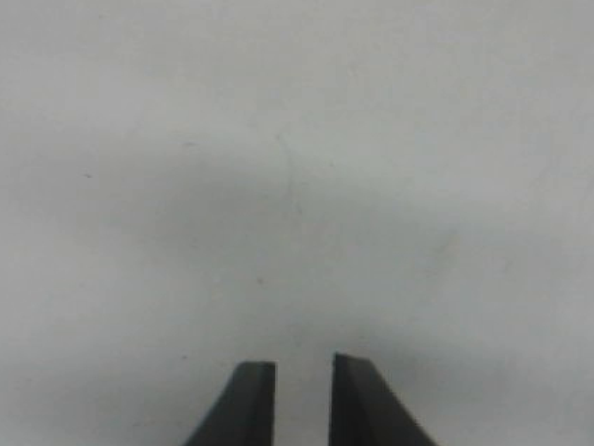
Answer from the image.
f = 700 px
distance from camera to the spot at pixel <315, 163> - 22.2 cm
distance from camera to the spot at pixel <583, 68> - 22.3 cm
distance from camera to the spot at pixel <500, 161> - 23.0 cm
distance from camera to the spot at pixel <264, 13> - 20.6 cm
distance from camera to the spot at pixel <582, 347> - 25.7 cm
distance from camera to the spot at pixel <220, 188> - 22.0 cm
